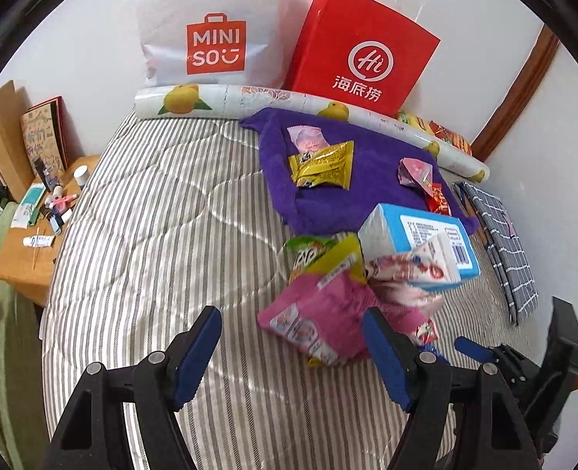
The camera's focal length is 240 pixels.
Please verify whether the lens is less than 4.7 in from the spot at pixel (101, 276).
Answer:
no
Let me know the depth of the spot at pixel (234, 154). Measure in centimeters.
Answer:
30.8 cm
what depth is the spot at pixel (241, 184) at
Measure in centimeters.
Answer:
28.0 cm
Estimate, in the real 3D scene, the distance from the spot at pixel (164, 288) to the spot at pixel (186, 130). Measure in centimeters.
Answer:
24.9 cm
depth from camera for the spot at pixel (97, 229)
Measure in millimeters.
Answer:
197 mm
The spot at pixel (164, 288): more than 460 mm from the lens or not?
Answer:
no
